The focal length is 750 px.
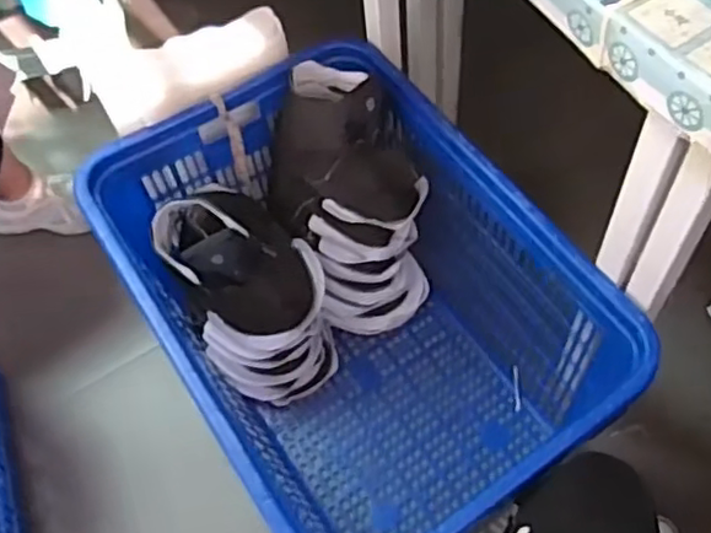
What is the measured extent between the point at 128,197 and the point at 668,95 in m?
0.803

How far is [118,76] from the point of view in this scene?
1132mm

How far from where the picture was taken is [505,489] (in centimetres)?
82.3

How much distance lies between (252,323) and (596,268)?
0.535 metres

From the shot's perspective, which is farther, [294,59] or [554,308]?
[294,59]

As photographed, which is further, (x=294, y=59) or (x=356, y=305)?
(x=356, y=305)

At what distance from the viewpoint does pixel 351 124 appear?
111.5cm

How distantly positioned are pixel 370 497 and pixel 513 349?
0.335 meters

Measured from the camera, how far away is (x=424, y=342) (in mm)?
1356

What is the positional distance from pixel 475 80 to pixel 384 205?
599mm

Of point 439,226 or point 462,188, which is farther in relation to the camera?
point 439,226

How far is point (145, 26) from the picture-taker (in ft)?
5.879

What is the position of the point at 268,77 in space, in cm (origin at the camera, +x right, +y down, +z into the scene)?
(-13.6, -29.7, 120.2)

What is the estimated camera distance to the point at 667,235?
0.813 metres

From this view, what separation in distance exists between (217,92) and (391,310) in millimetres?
472

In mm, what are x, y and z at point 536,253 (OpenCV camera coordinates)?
(251, -18, 1031)

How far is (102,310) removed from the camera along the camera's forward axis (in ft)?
5.086

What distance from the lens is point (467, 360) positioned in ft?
4.355

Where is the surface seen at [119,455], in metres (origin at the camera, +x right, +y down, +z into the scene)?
(-0.376, 0.303, 1.243)

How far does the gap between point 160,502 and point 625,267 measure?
805 millimetres

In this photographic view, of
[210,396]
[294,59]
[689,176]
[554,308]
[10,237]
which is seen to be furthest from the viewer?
[10,237]

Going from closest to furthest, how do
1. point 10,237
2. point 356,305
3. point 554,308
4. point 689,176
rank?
point 689,176 → point 554,308 → point 356,305 → point 10,237

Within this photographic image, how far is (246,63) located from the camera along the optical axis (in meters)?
1.183
